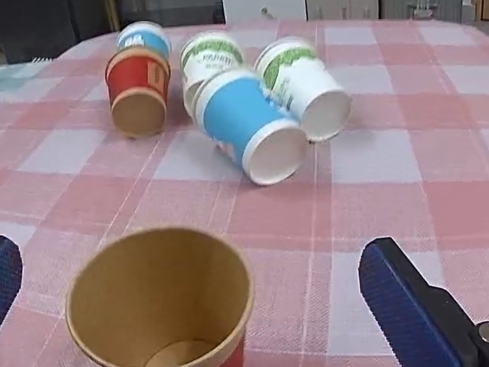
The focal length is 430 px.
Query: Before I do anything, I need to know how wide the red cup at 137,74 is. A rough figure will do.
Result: 6 cm.
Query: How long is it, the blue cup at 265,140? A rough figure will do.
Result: 10 cm.
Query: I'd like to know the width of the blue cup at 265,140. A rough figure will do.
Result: 5 cm.
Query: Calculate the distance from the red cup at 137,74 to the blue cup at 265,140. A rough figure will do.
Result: 18 cm.
